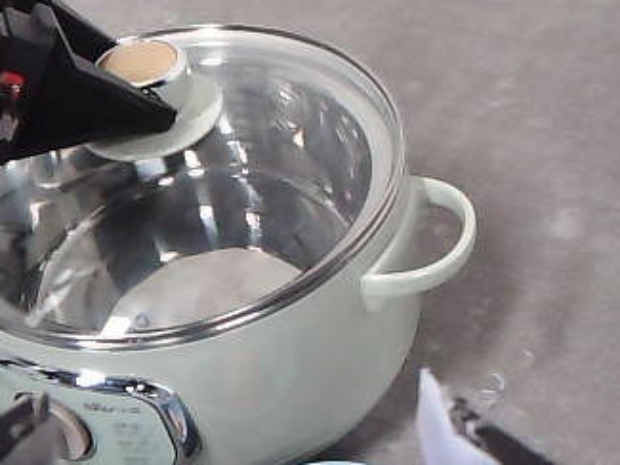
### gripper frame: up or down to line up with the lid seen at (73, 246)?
Down

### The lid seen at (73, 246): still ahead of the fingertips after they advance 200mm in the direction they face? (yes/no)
Yes

